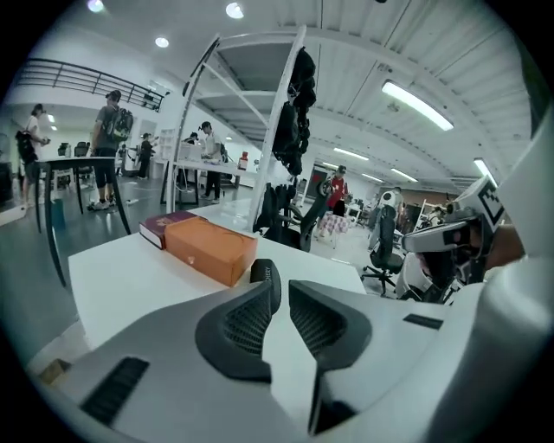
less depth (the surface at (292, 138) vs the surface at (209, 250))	The surface at (209, 250)
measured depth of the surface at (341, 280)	391 mm
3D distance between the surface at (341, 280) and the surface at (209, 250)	411 mm
